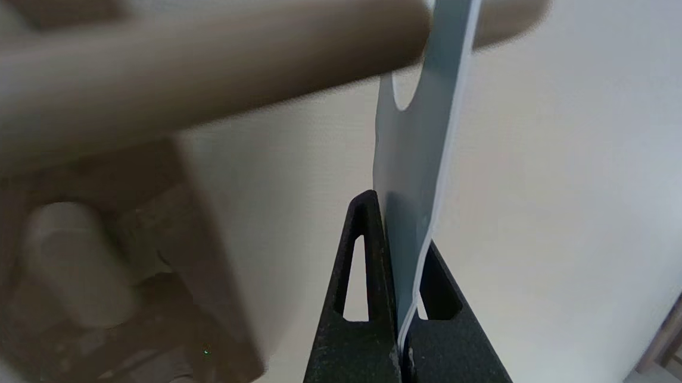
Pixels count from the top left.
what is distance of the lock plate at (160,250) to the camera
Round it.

13 centimetres

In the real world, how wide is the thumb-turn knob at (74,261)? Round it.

2 centimetres

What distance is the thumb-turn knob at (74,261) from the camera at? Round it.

12 centimetres

